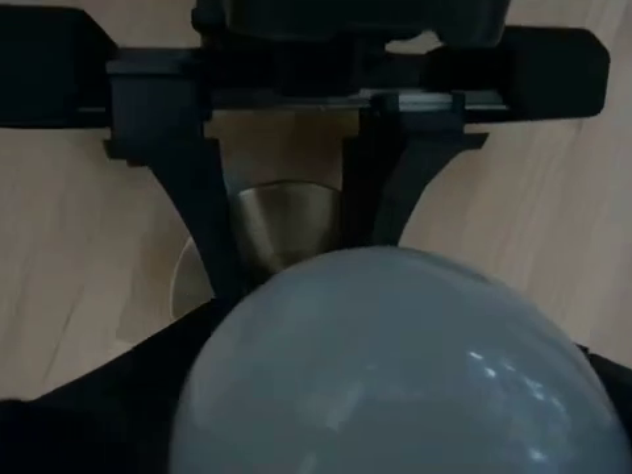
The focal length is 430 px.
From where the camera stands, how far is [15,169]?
0.550 ft

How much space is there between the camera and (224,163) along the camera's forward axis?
18.5 cm

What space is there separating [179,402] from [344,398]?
28mm

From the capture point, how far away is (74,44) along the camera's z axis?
99mm

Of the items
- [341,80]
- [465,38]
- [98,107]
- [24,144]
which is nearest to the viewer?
[465,38]

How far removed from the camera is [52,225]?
17.2 cm

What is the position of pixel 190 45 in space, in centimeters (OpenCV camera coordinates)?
(-5.3, -8.0, 17.6)

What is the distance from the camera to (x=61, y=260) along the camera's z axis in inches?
6.82

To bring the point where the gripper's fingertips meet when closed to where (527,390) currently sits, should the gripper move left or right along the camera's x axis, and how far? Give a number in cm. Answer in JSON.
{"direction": "right", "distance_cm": 2.2}

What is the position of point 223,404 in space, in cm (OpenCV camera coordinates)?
(-1.3, 2.4, 6.0)

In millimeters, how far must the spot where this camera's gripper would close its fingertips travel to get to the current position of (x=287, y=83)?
68

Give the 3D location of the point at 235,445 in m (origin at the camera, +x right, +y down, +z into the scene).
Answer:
(-0.011, 0.029, 0.058)

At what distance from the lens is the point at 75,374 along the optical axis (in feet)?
0.581

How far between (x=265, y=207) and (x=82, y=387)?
9.2 centimetres

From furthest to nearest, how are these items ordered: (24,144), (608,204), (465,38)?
(608,204), (24,144), (465,38)

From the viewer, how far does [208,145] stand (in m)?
0.116

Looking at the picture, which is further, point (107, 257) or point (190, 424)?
point (107, 257)

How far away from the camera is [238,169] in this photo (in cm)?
18.6

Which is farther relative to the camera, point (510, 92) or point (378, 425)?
point (510, 92)

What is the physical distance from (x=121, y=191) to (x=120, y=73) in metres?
0.080

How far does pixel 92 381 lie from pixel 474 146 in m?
0.123

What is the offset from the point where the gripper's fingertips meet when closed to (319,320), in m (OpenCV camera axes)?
(-0.005, -0.007, -0.049)

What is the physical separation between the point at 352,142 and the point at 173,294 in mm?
97

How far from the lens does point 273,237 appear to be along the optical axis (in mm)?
146

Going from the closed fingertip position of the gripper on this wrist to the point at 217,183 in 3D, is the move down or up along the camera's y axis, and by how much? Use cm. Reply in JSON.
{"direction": "up", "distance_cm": 3.4}

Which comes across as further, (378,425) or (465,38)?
(465,38)

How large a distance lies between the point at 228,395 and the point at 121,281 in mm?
137
